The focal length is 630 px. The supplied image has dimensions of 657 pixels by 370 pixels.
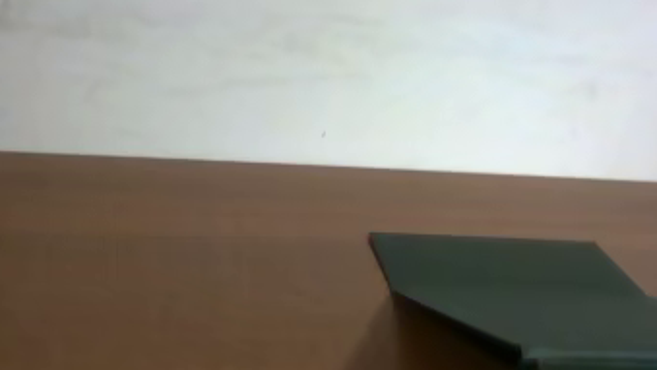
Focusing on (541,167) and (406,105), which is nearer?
(406,105)

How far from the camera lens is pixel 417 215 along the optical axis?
579mm

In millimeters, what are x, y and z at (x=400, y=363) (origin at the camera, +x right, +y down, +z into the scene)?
(43, 110, 385)

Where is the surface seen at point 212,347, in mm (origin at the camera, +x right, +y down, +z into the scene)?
(-71, 99, 371)

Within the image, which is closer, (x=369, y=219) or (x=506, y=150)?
(x=369, y=219)

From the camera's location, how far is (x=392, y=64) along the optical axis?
62.6 centimetres

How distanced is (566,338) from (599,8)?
1.431 ft

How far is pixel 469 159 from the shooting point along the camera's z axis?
68.8 centimetres

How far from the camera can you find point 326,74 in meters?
0.616

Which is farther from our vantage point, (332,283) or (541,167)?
(541,167)

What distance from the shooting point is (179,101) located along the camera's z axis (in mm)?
599

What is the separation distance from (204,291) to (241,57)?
25.6 centimetres

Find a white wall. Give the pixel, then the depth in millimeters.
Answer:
(266, 10), 580 millimeters

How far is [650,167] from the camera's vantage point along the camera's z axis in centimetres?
73.7

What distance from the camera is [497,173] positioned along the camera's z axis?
27.63 inches

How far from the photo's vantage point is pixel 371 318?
42.3cm

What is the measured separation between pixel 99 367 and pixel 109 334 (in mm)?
29

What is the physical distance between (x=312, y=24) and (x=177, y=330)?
1.074 feet
